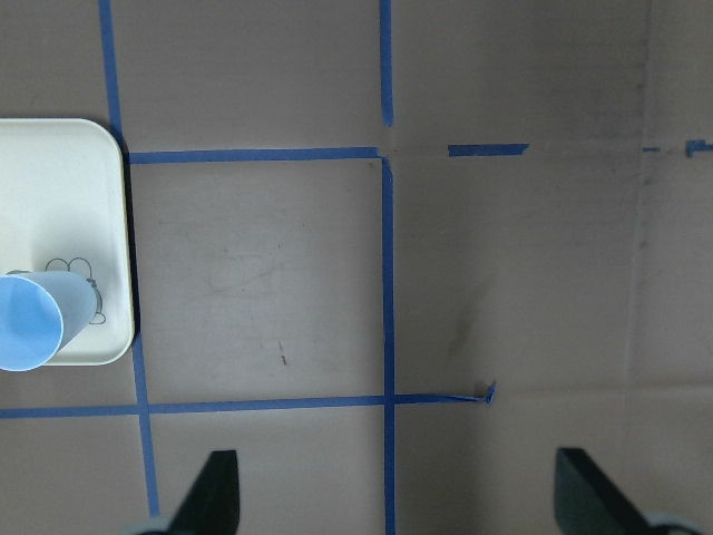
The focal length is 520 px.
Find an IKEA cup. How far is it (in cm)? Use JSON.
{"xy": [62, 309], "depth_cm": 40.3}
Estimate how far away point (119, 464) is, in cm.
51.0
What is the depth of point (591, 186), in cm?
48.2
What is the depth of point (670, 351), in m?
0.52
